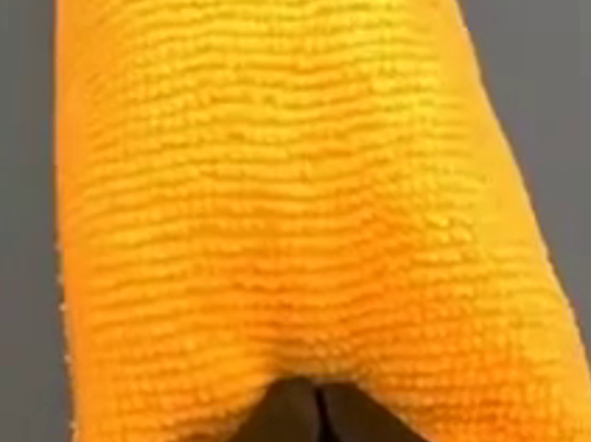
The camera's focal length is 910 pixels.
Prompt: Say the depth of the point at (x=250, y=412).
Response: around 9.5 centimetres

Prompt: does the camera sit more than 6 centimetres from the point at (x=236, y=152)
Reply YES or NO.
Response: YES

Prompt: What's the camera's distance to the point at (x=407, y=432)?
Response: around 9.1 centimetres

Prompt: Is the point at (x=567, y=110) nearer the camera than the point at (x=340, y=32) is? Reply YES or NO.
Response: NO

